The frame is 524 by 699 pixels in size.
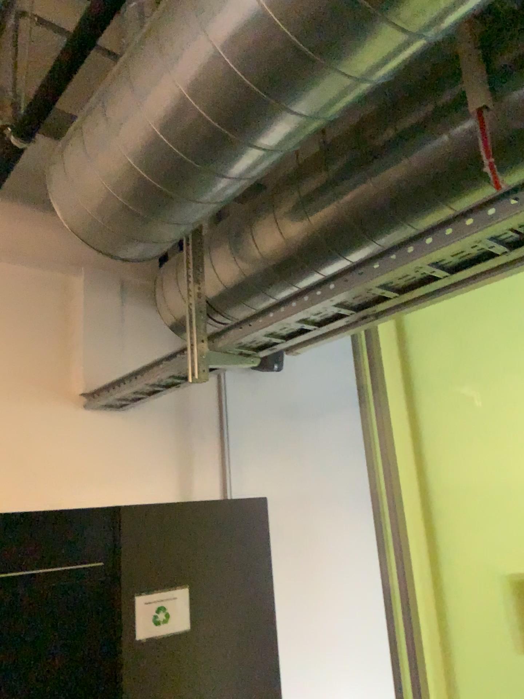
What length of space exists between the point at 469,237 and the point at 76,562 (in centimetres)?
155

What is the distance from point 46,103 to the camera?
1544 millimetres

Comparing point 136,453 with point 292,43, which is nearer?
point 292,43

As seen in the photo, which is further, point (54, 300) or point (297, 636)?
point (297, 636)

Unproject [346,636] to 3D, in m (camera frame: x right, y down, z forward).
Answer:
(0.48, 1.65, 3.27)

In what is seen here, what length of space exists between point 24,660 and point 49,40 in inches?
80.7

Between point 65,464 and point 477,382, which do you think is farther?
point 65,464

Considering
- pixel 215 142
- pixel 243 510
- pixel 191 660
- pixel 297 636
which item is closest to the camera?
pixel 215 142

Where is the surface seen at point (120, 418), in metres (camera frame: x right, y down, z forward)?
(-0.67, 0.36, 2.77)

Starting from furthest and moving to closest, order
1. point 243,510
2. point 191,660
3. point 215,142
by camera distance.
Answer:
point 243,510
point 191,660
point 215,142

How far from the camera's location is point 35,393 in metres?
2.54

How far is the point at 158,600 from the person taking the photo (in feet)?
6.61

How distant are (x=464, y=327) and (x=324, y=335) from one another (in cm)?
53

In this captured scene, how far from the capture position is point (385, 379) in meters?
2.22

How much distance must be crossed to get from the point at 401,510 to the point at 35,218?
208 centimetres

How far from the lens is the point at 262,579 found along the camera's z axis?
2.33 m

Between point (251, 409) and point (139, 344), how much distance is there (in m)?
0.78

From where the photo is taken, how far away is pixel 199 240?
6.76 feet

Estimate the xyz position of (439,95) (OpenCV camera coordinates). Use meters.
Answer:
(0.43, -0.59, 1.40)

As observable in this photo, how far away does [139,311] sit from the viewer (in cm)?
292

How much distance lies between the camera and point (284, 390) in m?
3.50

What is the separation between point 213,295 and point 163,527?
2.82 ft

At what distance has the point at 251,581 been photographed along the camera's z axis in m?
2.30
